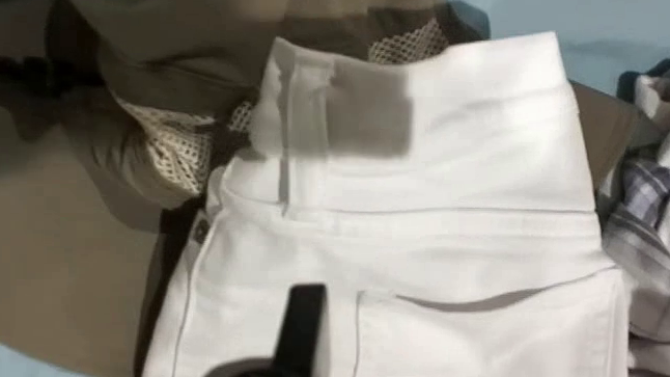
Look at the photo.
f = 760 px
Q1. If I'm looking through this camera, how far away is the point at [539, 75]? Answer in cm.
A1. 31.6 centimeters

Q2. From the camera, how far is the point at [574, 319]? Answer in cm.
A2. 34.8 centimeters

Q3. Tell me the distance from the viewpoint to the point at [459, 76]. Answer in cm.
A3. 30.3 centimeters

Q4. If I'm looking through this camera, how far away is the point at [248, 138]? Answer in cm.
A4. 31.4 centimeters

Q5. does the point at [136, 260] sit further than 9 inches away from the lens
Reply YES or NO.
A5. YES

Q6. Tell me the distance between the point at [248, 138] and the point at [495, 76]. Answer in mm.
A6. 103 millimeters

